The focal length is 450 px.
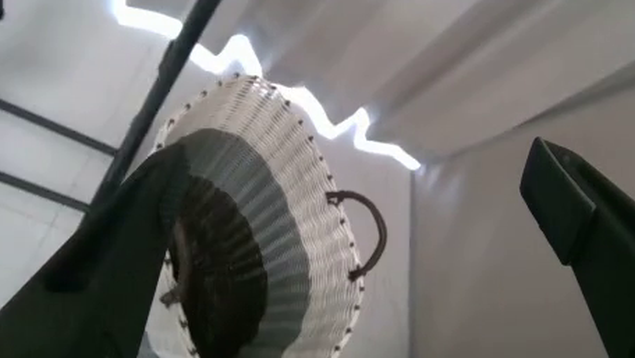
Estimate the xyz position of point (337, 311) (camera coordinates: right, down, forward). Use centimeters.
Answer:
(3.1, 19.8, 68.6)

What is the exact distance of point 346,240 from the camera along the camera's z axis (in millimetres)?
702

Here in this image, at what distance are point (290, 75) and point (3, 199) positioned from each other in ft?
2.36

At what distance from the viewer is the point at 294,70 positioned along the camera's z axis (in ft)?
4.00

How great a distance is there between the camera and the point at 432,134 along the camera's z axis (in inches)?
52.77

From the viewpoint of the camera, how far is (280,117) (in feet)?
2.50

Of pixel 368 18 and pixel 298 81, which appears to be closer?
pixel 368 18

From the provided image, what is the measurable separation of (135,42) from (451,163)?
37.81 inches

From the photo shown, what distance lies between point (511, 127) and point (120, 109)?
1.02m

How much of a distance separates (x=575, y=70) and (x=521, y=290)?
537mm

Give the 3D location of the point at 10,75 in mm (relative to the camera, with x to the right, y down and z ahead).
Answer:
(-632, -213, 925)

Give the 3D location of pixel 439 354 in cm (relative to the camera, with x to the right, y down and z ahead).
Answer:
(31.9, 45.7, 118.6)

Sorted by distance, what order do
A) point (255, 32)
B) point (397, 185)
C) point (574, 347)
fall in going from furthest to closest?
point (397, 185) → point (255, 32) → point (574, 347)

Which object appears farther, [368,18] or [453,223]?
[453,223]

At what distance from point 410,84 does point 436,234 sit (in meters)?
0.46

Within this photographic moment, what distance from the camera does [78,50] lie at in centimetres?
102.0

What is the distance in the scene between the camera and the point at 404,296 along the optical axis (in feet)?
4.40

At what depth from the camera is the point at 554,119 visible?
1.18m

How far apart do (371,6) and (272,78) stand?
36.7 centimetres

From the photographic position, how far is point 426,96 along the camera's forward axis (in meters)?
1.21

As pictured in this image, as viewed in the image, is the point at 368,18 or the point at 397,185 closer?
the point at 368,18

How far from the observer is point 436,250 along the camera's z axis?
133.3 centimetres

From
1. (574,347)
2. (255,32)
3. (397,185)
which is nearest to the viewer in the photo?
(574,347)
